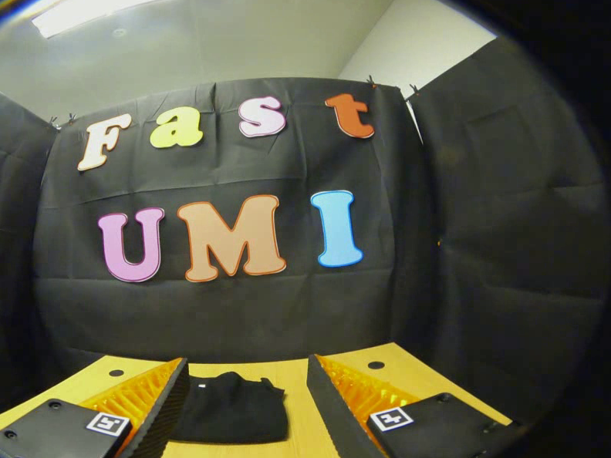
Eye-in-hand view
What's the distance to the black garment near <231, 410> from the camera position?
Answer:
Around 44.0 cm.
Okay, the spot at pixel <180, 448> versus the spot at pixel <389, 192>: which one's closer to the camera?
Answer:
The spot at pixel <180, 448>.
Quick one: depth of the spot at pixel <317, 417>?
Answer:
Around 43.6 cm.
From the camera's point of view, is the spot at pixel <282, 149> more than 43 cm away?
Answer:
Yes.
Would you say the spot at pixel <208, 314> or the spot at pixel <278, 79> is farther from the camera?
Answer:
The spot at pixel <278, 79>.
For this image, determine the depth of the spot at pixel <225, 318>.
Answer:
Around 79.2 cm.
